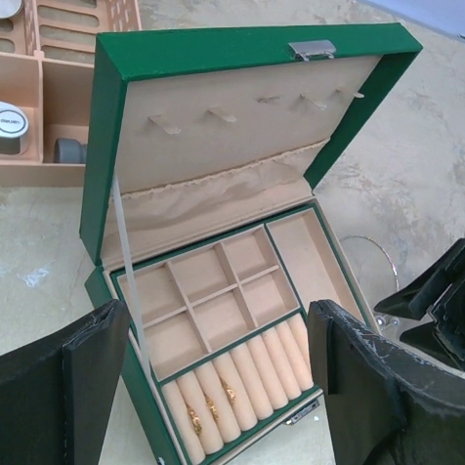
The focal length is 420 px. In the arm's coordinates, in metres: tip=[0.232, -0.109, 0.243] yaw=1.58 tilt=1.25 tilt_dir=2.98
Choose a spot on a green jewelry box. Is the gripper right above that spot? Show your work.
Green jewelry box: pixel (232, 107)
Where the gripper would land: (104, 365)
Gap right in the picture ≈ 0.030 m
Gap up in the picture ≈ 0.143 m
Picture right, in the arm's axes = (cos(yaw), sin(yaw)) = (cos(1.58), sin(1.58)) = (-0.009, 1.000)
Picture up, in the arm's axes = (-sin(yaw), cos(yaw)) = (-1.000, -0.009)
Move = gap right * picture right + gap up * picture up = 0.030 * (-0.009, 1.000) + 0.143 * (-1.000, -0.009) = (-0.143, 0.029) m
Target = tip + move = (0.232, -0.109) + (-0.143, 0.029) = (0.089, -0.080) m
Length of the move = sqrt((-0.143)^2 + 0.029^2) = 0.146 m
Lined up (within 0.02 m)? 0.146 >= 0.02, so no
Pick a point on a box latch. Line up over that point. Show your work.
Box latch: pixel (310, 49)
Where the gripper would land: (104, 365)
Gap right in the picture ≈ 0.050 m
Gap up in the picture ≈ 0.148 m
Picture right, in the arm's axes = (cos(yaw), sin(yaw)) = (cos(1.58), sin(1.58)) = (-0.009, 1.000)
Picture up, in the arm's axes = (-sin(yaw), cos(yaw)) = (-1.000, -0.009)
Move = gap right * picture right + gap up * picture up = 0.050 * (-0.009, 1.000) + 0.148 * (-1.000, -0.009) = (-0.148, 0.049) m
Target = tip + move = (0.232, -0.109) + (-0.148, 0.049) = (0.084, -0.060) m
Length of the move = sqrt((-0.148)^2 + 0.049^2) = 0.156 m
Lined up before moving (within 0.02 m)? 0.156 >= 0.02, so no
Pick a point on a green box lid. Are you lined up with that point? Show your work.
Green box lid: pixel (140, 111)
Where the gripper would land: (104, 365)
Gap right in the picture ≈ -0.027 m, after correcting for the viewing angle (in raw pixels, the point is right of the landing spot)
Gap up in the picture ≈ 0.113 m
Picture right, in the arm's axes = (cos(yaw), sin(yaw)) = (cos(1.58), sin(1.58)) = (-0.009, 1.000)
Picture up, in the arm's axes = (-sin(yaw), cos(yaw)) = (-1.000, -0.009)
Move = gap right * picture right + gap up * picture up = -0.027 * (-0.009, 1.000) + 0.113 * (-1.000, -0.009) = (-0.113, -0.028) m
Target = tip + move = (0.232, -0.109) + (-0.113, -0.028) = (0.119, -0.137) m
Length of the move = sqrt((-0.113)^2 + (-0.028)^2) = 0.116 m
Lined up (within 0.02 m)? 0.116 >= 0.02, so no
